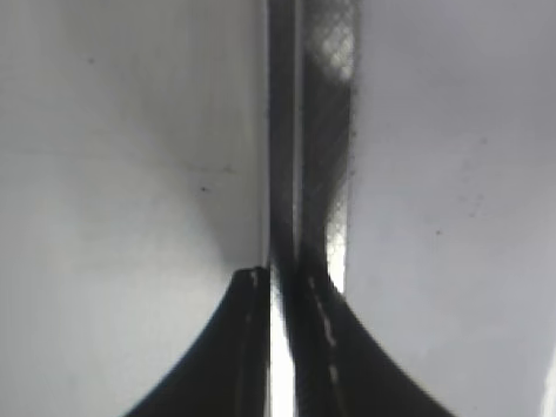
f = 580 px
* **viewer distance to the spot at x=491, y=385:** 5.8 inches
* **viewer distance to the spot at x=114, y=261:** 4.9 inches
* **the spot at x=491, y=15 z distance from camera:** 4.1 inches
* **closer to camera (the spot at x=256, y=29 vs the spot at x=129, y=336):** the spot at x=256, y=29
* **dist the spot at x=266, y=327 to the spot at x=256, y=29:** 2.1 inches
